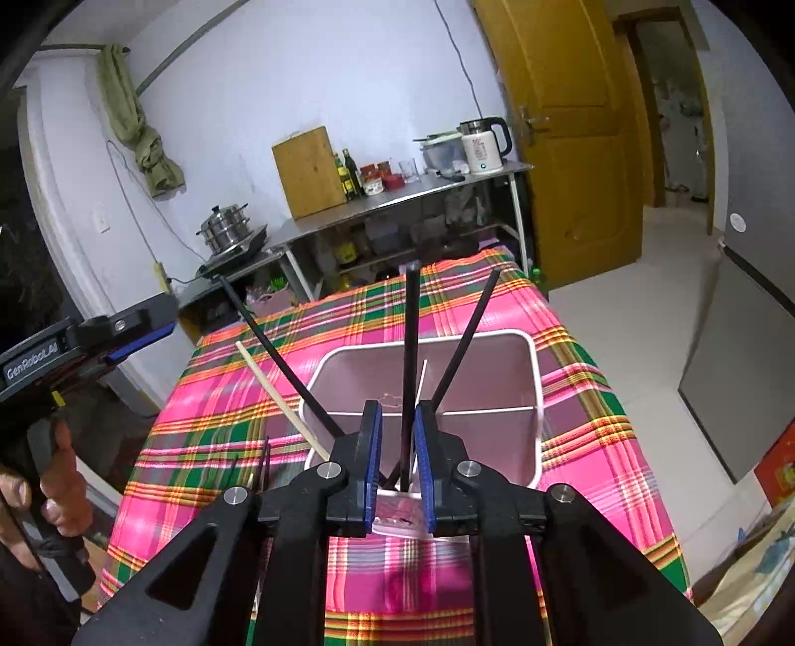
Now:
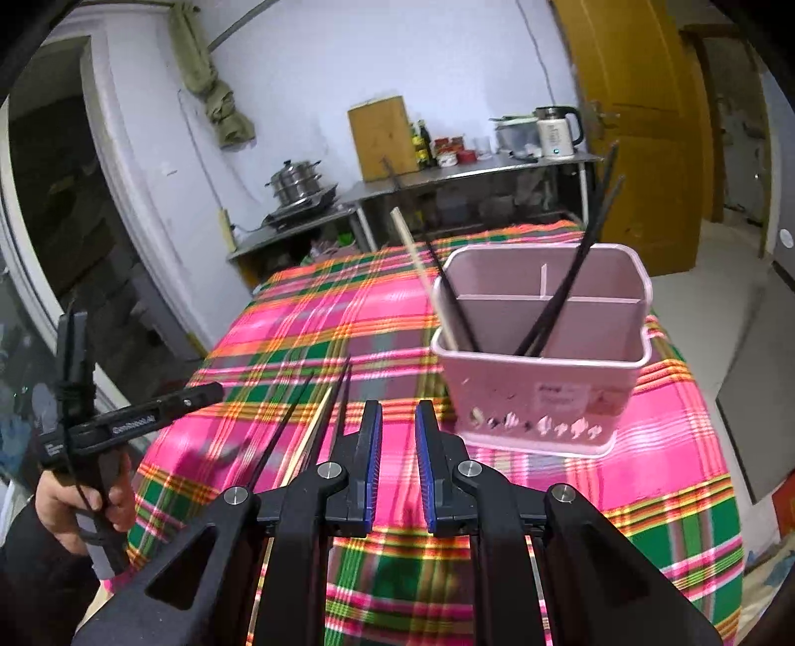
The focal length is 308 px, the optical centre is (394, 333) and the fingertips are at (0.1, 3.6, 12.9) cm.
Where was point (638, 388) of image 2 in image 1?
[557, 459]
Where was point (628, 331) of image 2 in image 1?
[523, 448]
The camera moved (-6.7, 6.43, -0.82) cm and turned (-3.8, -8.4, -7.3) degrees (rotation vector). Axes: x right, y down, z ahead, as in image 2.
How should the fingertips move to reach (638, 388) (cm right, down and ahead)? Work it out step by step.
In image 1: (557, 459)
Lens distortion: too large to triangulate
Depth by eye ≈ 21.9 cm
Right of the camera ≈ 23.1 cm
Down from the camera ≈ 5.2 cm
Offset = (right, down, depth) - fingertips = (23.1, 5.2, 21.9) - (0.1, 3.6, 12.9) = (23.0, 1.6, 9.0) cm
Would the fingertips close on that exact spot? no
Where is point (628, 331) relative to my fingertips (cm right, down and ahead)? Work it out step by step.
In image 1: (523, 448)
Lens distortion: too large to triangulate
Depth by eye ≈ 16.7 cm
Right of the camera ≈ 16.2 cm
Down from the camera ≈ -0.2 cm
Offset = (right, down, depth) - fingertips = (16.2, -0.2, 16.7) - (0.1, 3.6, 12.9) = (16.1, -3.8, 3.8) cm
Would the fingertips close on that exact spot? no
